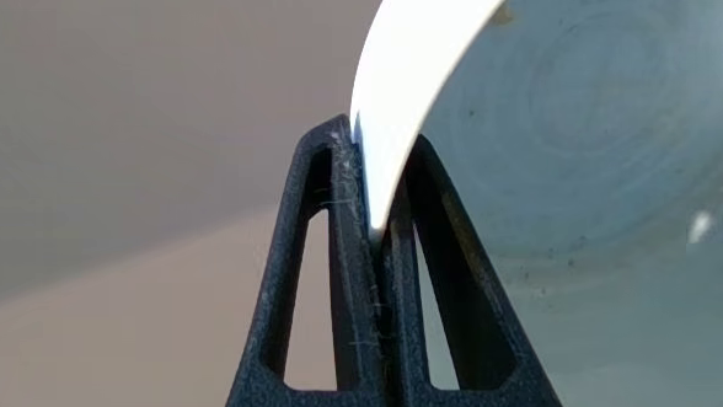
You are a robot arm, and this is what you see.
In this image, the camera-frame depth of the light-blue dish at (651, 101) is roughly 17.8 centimeters.
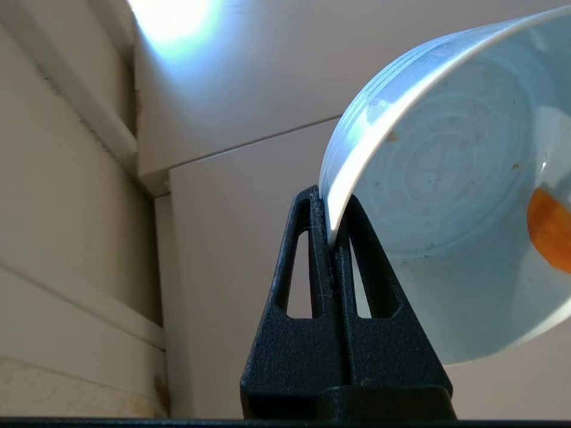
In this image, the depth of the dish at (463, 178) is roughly 17.0 centimeters.
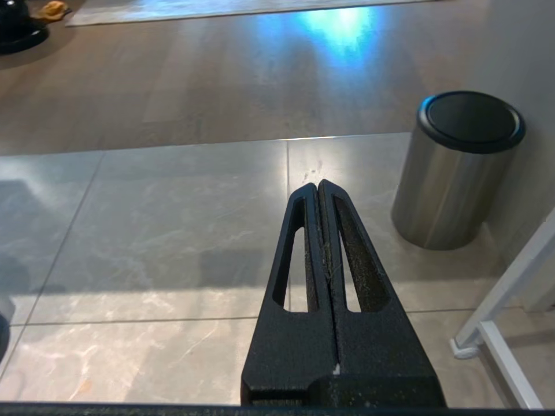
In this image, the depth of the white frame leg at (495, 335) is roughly 56.3 centimeters.
